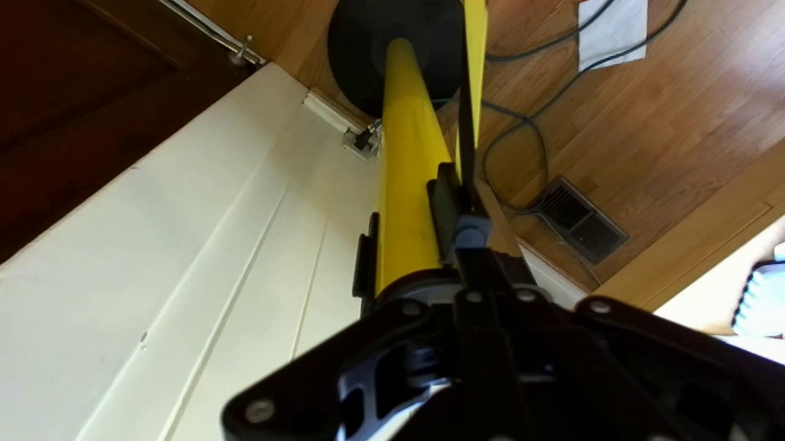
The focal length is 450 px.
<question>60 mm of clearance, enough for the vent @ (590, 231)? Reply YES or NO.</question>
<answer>NO</answer>
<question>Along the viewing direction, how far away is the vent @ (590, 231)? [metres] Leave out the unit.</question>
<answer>1.380</answer>
